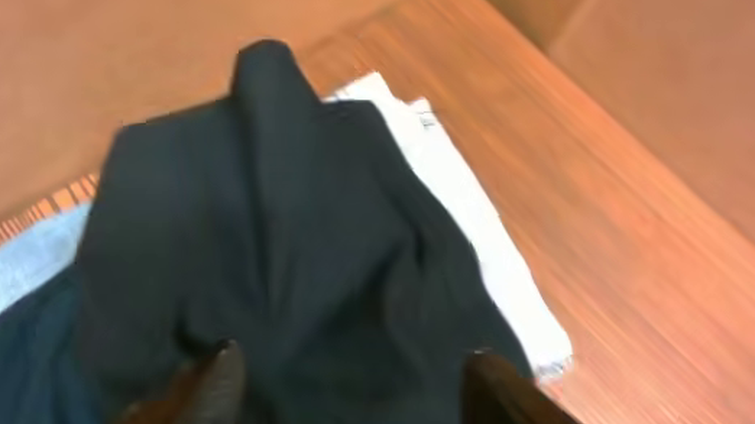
What is the distance that the fingertips are from the dark cloth at pixel (236, 203)? Answer: Roughly 18.4 centimeters
